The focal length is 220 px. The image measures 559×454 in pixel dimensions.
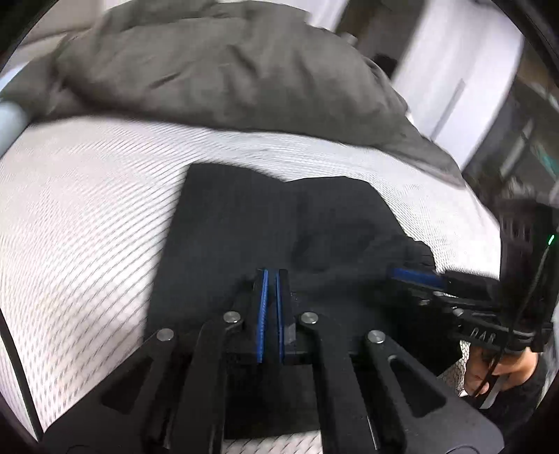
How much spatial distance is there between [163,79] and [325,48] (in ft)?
1.273

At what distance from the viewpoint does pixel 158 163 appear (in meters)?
0.305

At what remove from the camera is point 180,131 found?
0.391 m

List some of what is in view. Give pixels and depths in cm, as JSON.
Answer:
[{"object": "rumpled grey duvet", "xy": [217, 70], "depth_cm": 37.3}]

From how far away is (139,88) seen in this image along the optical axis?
336 millimetres

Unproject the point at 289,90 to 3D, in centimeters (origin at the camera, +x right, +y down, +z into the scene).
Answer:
(3.5, -28.6, 39.7)

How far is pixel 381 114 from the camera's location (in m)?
0.483

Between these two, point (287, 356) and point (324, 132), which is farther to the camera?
point (324, 132)

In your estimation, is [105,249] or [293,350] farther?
[105,249]

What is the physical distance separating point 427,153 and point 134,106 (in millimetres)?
1016

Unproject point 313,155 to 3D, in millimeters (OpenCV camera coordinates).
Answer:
(94, -160, 481)

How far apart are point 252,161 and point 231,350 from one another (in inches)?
14.18

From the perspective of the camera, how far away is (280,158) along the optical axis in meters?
0.427

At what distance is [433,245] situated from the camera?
395 mm

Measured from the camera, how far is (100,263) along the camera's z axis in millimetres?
174

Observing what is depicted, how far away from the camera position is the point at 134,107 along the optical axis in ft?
1.202

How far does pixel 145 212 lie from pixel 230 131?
295 millimetres

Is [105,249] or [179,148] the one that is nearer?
[105,249]
